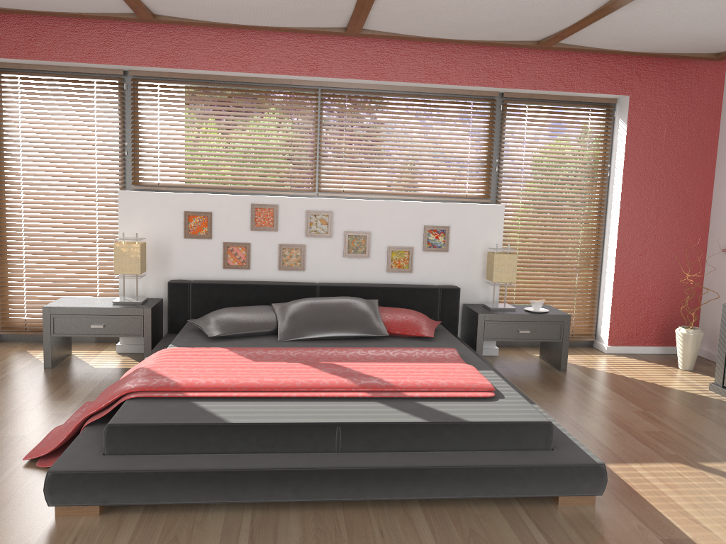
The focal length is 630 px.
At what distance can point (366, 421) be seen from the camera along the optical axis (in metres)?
2.61

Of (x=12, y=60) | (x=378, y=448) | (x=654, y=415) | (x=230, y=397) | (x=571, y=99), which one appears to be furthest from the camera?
(x=571, y=99)

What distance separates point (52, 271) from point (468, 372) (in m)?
3.39

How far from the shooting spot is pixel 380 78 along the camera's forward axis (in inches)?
187

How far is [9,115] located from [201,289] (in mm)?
1961

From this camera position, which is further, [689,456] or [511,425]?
[689,456]

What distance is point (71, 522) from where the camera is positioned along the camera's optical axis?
2.32 meters

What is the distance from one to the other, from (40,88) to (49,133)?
336 millimetres

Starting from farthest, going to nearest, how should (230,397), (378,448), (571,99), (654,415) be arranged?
(571,99) > (654,415) > (230,397) > (378,448)

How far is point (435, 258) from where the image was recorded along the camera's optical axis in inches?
192

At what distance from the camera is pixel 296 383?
9.59ft

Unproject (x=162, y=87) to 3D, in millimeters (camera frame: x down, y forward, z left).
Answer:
(-1395, 4748, 1518)

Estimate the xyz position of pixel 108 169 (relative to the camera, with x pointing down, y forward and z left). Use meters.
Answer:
(-0.78, 4.78, 1.93)

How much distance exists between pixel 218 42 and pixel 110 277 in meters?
1.97

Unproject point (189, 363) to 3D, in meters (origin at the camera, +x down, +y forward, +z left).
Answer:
(0.46, 3.18, 0.88)

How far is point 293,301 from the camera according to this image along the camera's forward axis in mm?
4197

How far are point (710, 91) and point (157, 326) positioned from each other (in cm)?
468

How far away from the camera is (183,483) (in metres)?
2.37

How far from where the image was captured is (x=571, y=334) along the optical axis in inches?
214

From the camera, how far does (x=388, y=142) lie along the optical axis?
16.6 ft

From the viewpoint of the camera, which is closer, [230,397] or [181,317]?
[230,397]

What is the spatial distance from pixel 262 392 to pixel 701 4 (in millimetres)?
3157

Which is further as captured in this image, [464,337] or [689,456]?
[464,337]
